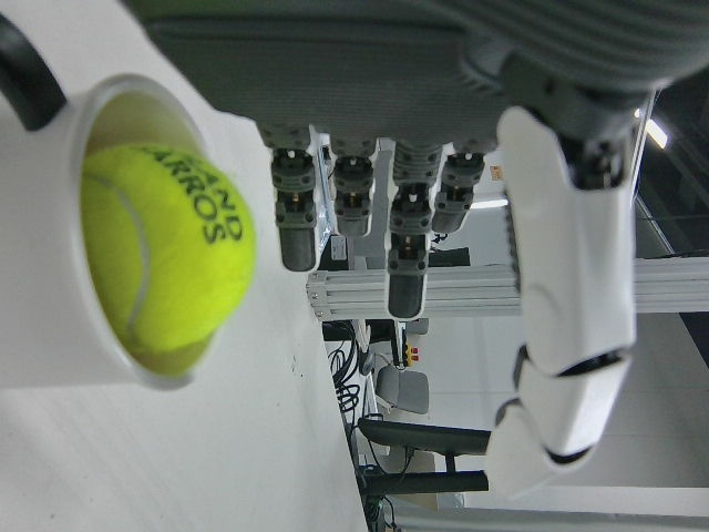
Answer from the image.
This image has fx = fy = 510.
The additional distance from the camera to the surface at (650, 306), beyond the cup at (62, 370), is 44.0 cm.
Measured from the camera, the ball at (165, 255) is 14.9 cm away.
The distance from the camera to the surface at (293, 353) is 58.7 cm.
